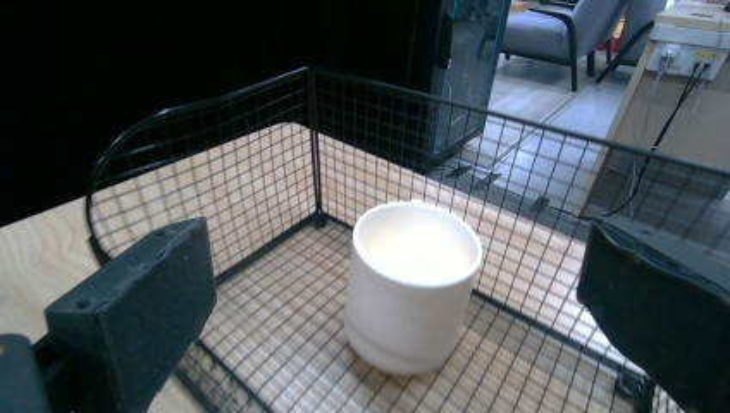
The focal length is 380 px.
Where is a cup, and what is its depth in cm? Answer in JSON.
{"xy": [414, 284], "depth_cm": 20.1}
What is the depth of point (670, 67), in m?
1.122
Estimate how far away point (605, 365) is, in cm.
27.1
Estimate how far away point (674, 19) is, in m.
1.076
